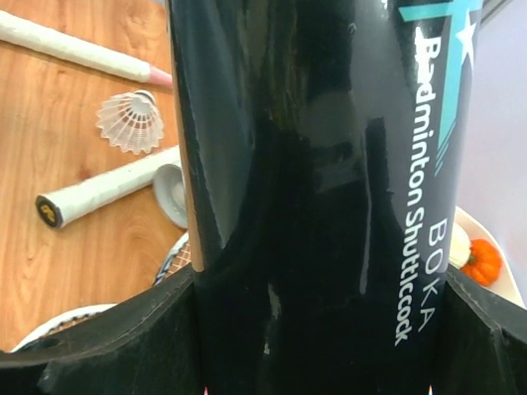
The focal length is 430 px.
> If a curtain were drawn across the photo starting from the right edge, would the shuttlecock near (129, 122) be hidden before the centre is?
no
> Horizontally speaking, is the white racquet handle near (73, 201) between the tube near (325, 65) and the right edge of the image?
no
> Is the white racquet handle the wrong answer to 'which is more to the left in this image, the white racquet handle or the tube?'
no
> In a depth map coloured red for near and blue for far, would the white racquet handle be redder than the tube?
no
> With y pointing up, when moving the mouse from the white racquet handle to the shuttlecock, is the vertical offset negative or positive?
positive
